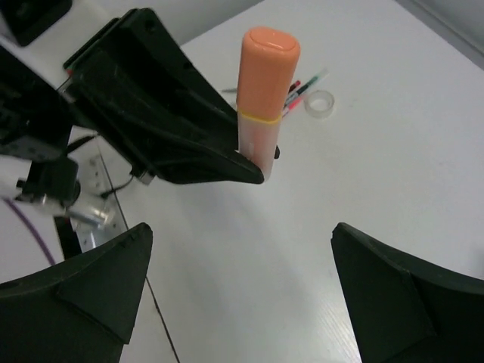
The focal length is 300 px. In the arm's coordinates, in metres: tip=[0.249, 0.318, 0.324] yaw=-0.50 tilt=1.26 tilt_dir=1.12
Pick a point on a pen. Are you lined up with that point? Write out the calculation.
Pen: at (265, 91)
Where the gripper would land if lowered straight down: (279, 286)
Gap right in the image ≈ 0.018 m, after correcting for the viewing angle (in raw pixels, the point is left of the landing spot)
Gap up in the image ≈ 0.050 m
Image right, in the arm's axes = (cos(yaw), sin(yaw)) = (cos(-0.50), sin(-0.50)) = (0.878, -0.479)
Image up, in the arm's axes = (-sin(yaw), cos(yaw)) = (0.479, 0.878)
Move = gap right × image right + gap up × image up = 0.018 × (0.878, -0.479) + 0.050 × (0.479, 0.878) = (0.040, 0.035) m
New position = tip + move = (0.249, 0.318) + (0.040, 0.035) = (0.289, 0.353) m
Length of the move = √(0.040² + 0.035²) = 0.053 m
Lined up (within 0.02 m)? 0.053 ≥ 0.02, so no
